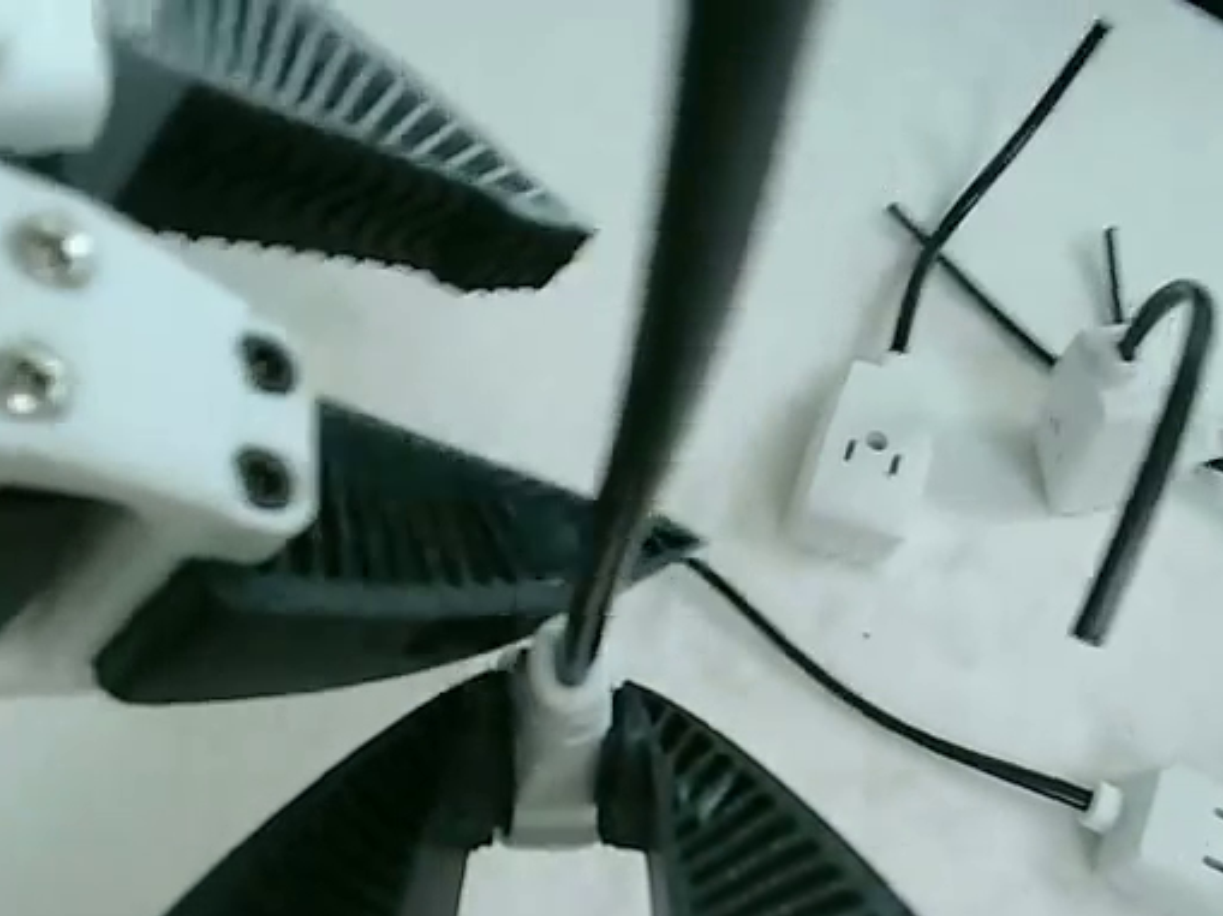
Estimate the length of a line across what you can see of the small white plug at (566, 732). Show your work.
Actual span ≈ 1.0 cm
Edges: (516, 730), (603, 735)
Span in pixels = √((603 − 516)² + (735 − 730)²) = 87 px
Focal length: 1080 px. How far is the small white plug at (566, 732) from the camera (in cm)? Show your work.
Depth = focal length × actual span / span in pixels = 1080 × 1.0 / 87 = 12.4 cm
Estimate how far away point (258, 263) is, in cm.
30.7
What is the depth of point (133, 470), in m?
0.072
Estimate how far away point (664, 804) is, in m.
0.110
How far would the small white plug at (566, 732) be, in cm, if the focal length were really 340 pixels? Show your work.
Depth = focal length × actual span / span in pixels = 340 × 1.0 / 87 = 3.9 cm
